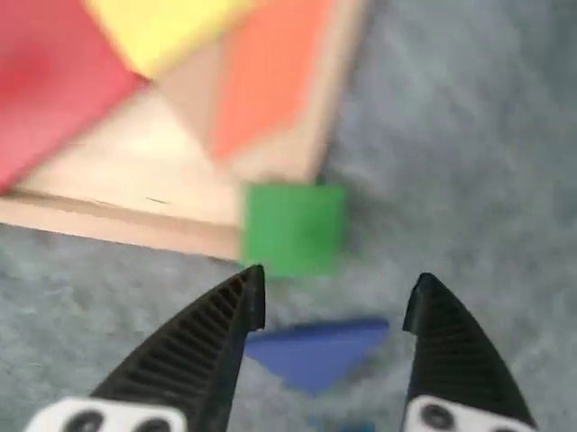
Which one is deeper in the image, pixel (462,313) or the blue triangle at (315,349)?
The blue triangle at (315,349)
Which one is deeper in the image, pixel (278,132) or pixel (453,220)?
Pixel (453,220)
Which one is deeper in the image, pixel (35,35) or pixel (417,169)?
Pixel (417,169)
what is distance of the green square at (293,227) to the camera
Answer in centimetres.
14.9 cm
